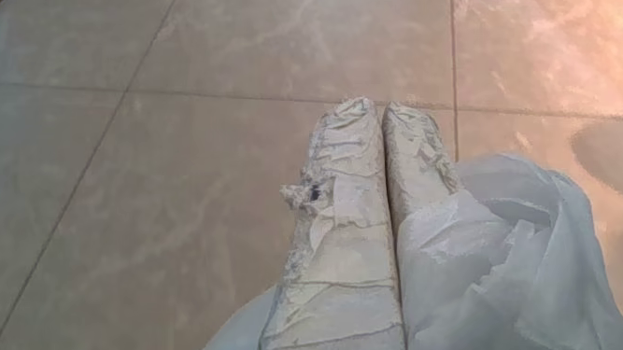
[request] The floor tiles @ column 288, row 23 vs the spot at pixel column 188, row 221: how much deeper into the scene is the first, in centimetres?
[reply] Subtracting the depth of the spot at pixel column 188, row 221 from that of the floor tiles @ column 288, row 23 gives 33.9 cm.
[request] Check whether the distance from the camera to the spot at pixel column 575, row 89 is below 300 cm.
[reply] Yes.
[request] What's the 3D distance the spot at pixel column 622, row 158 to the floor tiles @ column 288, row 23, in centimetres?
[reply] The actual distance between the spot at pixel column 622, row 158 and the floor tiles @ column 288, row 23 is close to 70.7 cm.
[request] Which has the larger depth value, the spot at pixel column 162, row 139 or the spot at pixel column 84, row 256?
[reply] Between the spot at pixel column 162, row 139 and the spot at pixel column 84, row 256, the one lying at greater depth is the spot at pixel column 162, row 139.
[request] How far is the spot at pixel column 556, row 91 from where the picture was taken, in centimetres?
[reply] From where the picture was taken, the spot at pixel column 556, row 91 is about 110.7 cm away.
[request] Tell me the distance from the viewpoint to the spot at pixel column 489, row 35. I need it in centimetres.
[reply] Relative to the camera, the spot at pixel column 489, row 35 sits at a depth of 123.0 cm.
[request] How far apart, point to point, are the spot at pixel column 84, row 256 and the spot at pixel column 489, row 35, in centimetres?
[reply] The vector from the spot at pixel column 84, row 256 to the spot at pixel column 489, row 35 has a length of 87.5 cm.
